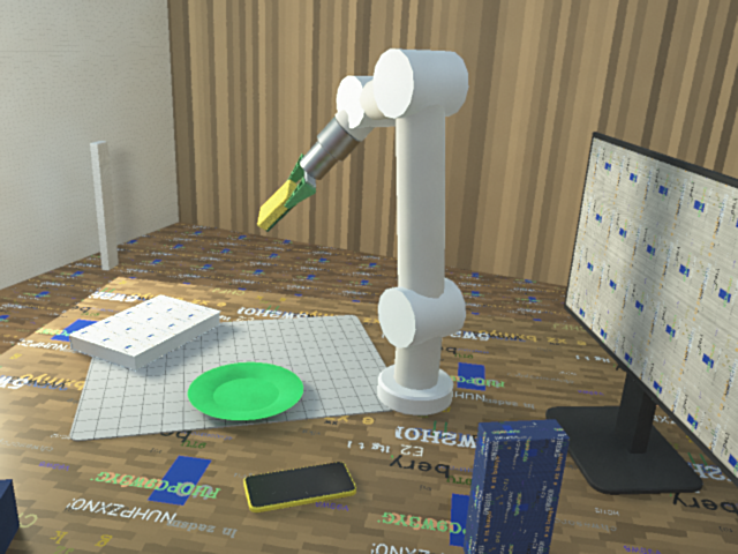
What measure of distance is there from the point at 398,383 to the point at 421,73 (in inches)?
19.72

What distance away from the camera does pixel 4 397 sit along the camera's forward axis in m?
1.072

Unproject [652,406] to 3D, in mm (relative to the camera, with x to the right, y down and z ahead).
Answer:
(419, 192, 969)

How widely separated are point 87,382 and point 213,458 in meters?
0.325

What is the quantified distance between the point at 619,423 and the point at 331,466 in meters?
0.460

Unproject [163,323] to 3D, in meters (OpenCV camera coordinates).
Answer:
(-0.406, 0.092, 1.290)

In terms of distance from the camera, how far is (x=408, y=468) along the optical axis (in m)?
0.950

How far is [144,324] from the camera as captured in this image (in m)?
1.281

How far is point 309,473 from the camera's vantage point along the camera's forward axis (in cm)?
91.4

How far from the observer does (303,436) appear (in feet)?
3.315

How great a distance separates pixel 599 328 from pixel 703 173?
1.137ft

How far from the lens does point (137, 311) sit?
134.1cm

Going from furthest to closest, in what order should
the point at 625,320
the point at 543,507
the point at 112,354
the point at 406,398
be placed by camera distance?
the point at 112,354 → the point at 406,398 → the point at 625,320 → the point at 543,507

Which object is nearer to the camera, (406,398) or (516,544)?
(516,544)

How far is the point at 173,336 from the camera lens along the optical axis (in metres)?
1.245

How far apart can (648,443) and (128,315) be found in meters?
0.985

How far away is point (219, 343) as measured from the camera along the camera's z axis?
129.0 centimetres

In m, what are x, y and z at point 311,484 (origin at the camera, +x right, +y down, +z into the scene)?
(-0.078, 0.283, 0.893)

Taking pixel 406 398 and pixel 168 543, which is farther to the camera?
pixel 406 398

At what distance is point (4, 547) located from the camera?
758mm

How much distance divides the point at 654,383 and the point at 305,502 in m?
0.507

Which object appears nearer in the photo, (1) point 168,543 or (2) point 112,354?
(1) point 168,543

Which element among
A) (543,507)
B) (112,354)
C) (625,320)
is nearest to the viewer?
(543,507)
